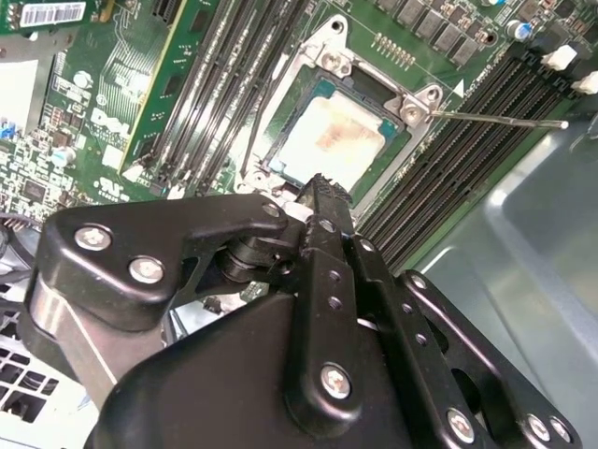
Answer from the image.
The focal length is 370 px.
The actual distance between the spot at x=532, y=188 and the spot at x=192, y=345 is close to 19 cm.
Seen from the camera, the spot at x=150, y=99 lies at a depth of 15 cm.
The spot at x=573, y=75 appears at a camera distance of 16 cm.
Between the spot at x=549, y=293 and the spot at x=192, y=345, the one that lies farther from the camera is the spot at x=549, y=293.
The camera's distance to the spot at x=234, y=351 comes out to 7 cm.
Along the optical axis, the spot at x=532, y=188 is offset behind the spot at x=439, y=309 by 8 cm.
